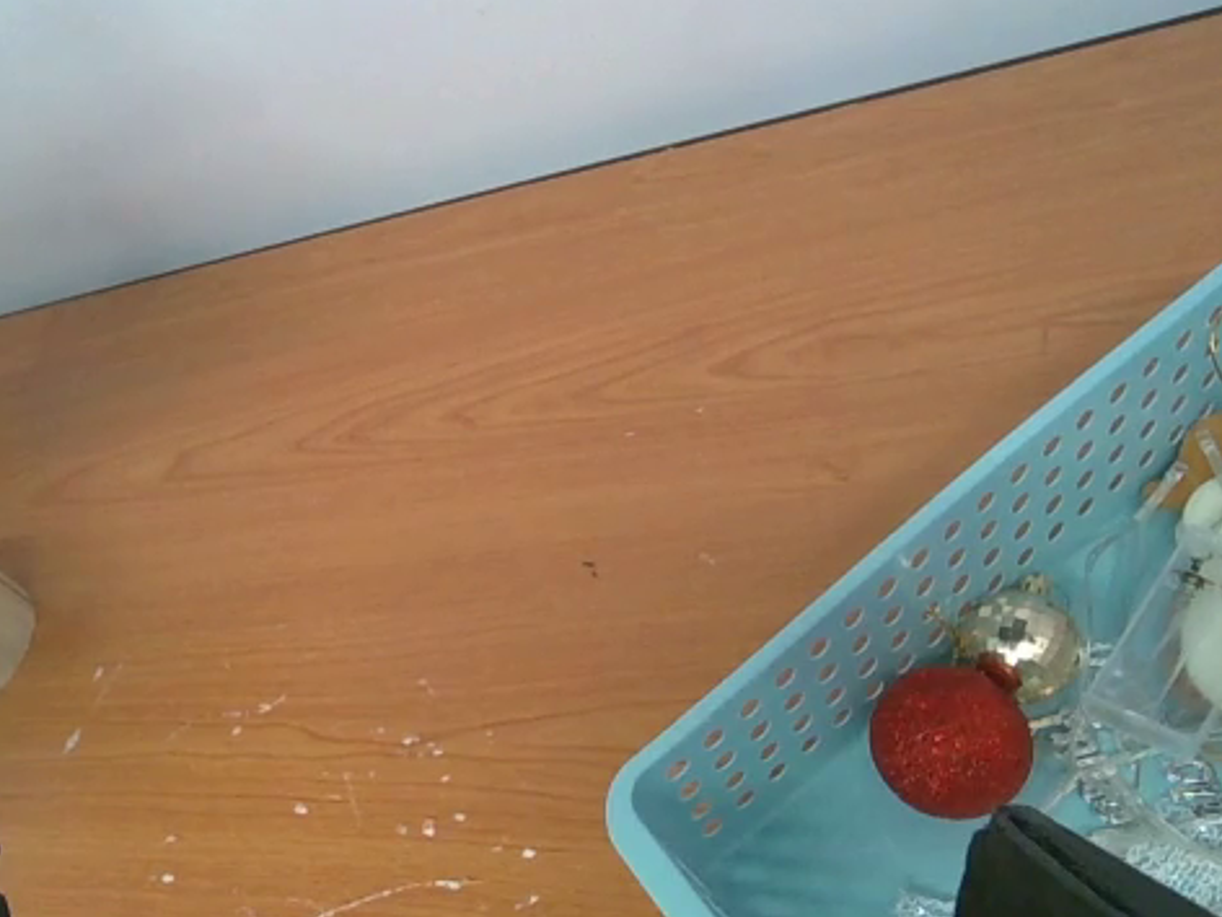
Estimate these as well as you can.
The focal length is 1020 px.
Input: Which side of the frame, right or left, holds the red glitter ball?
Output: Right.
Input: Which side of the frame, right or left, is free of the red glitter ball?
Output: Left.
